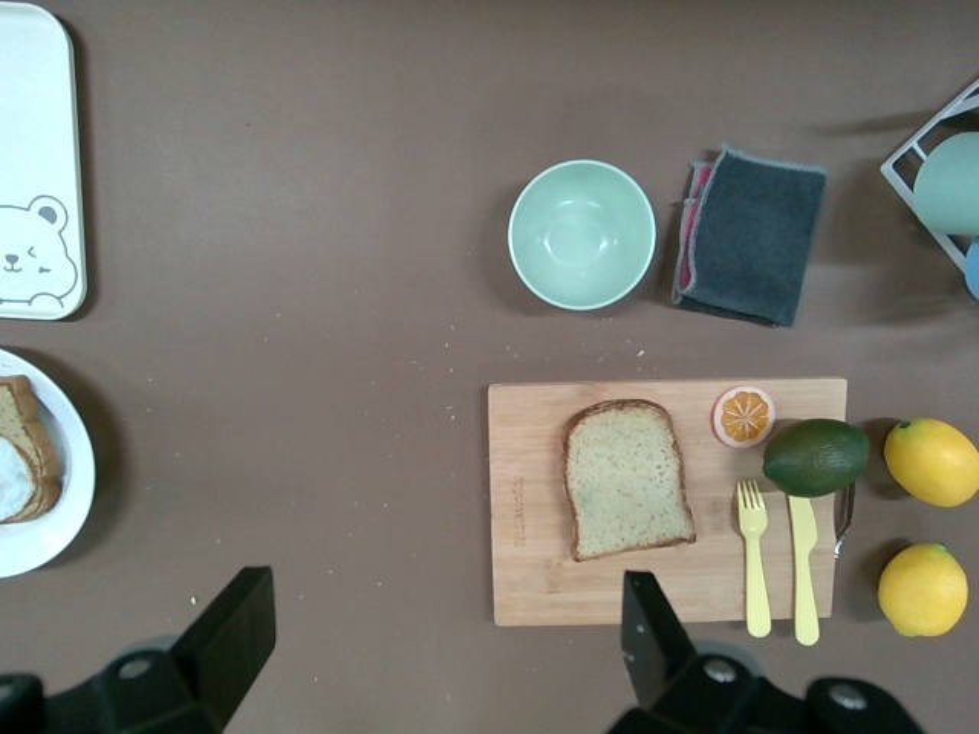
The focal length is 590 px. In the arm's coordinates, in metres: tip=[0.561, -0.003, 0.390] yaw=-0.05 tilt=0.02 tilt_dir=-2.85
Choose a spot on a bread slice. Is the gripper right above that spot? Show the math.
Bread slice: pixel (620, 457)
Spot straight below the gripper: (485, 382)
Error right in the image ≈ 0.124 m
Error up in the image ≈ -0.070 m
Image right, in the arm's axes = (cos(yaw), sin(yaw)) = (cos(-0.05), sin(-0.05)) = (0.999, -0.050)
Image up, in the arm's axes = (-sin(yaw), cos(yaw)) = (0.050, 0.999)
Move = error right · image right + error up · image up = 0.124 · (0.999, -0.050) + (-0.070) · (0.050, 0.999) = (0.120, -0.076) m
Target = tip + move = (0.561, -0.003) + (0.120, -0.076) = (0.681, -0.079) m
Distance to move = √(0.120² + (-0.076)²) = 0.142 m
Lined up (within 0.02 m)? 0.142 ≥ 0.02, so no
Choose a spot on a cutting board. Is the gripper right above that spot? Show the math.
Cutting board: pixel (542, 587)
Spot straight below the gripper: (485, 382)
Error right in the image ≈ 0.052 m
Error up in the image ≈ -0.200 m
Image right, in the arm's axes = (cos(yaw), sin(yaw)) = (cos(-0.05), sin(-0.05)) = (0.999, -0.050)
Image up, in the arm's axes = (-sin(yaw), cos(yaw)) = (0.050, 0.999)
Move = error right · image right + error up · image up = 0.052 · (0.999, -0.050) + (-0.200) · (0.050, 0.999) = (0.042, -0.202) m
Target = tip + move = (0.561, -0.003) + (0.042, -0.202) = (0.603, -0.205) m
Distance to move = √(0.042² + (-0.202)²) = 0.206 m
Lined up (within 0.02 m)? 0.206 ≥ 0.02, so no
